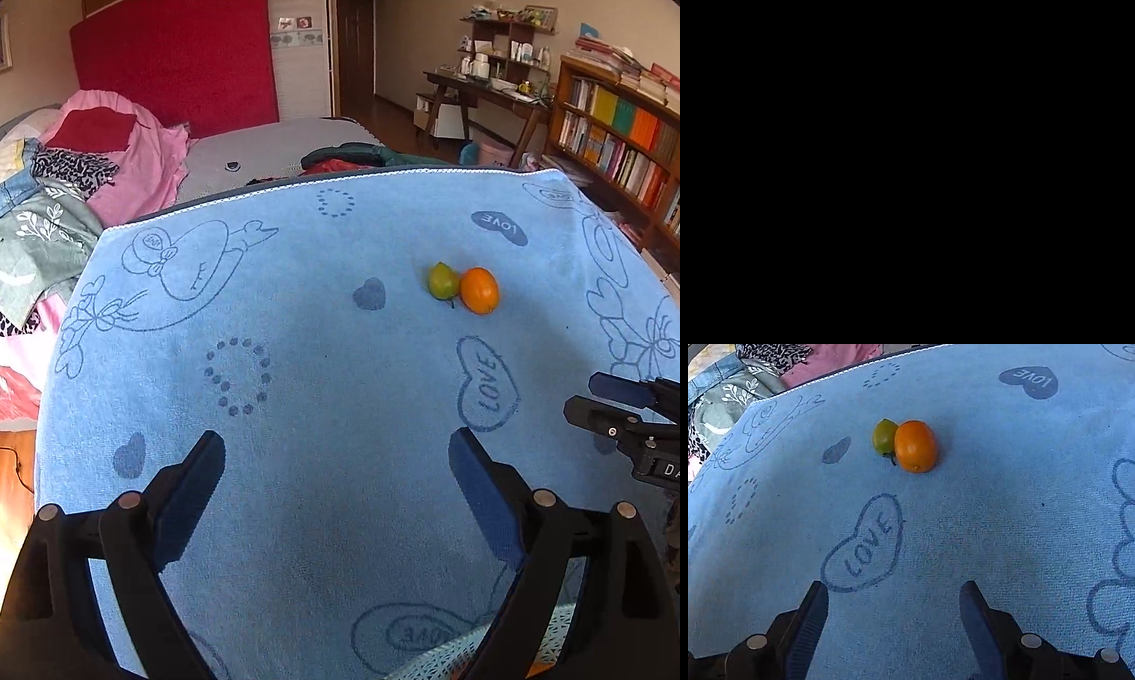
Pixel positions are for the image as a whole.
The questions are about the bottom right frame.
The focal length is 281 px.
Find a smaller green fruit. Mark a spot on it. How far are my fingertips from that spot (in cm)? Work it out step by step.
Where the fingertips would meet: at (893, 594), depth ~ 12.9 cm
Smaller green fruit: at (884, 436), depth ~ 22.8 cm
Ahead = object depth - fingertip depth = 22.8 - 12.9 = 9.9 cm
Right of the fingertips ~ -0.6 cm
Down from the fingertips ~ -10.4 cm
Total distance = sqrt(ahead**2 + right**2 + down**2) = sqrt(9.9**2 + (-0.6)**2 + (-10.4)**2) = 14.4 cm
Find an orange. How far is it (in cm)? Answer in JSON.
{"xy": [915, 445], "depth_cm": 20.0}
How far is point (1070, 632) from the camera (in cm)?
11.4
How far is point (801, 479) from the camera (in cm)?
27.3
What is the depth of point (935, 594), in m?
0.16
